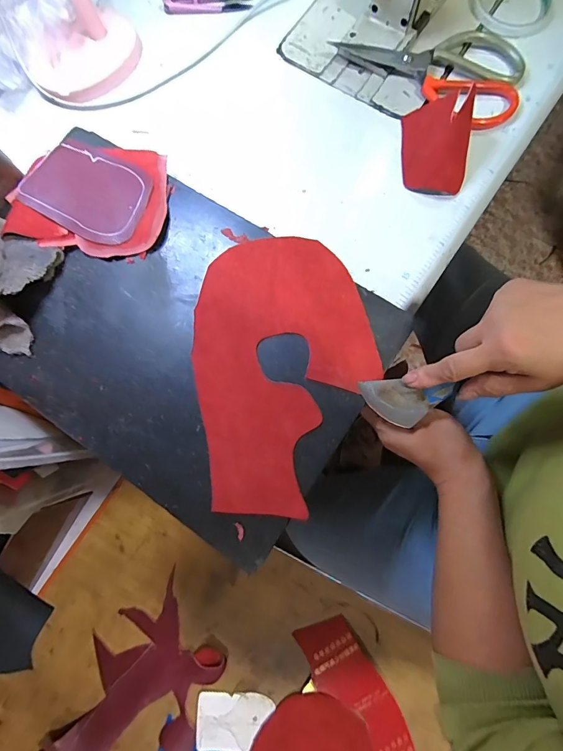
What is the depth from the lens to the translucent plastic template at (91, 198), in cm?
35.9
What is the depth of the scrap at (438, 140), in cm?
37.0
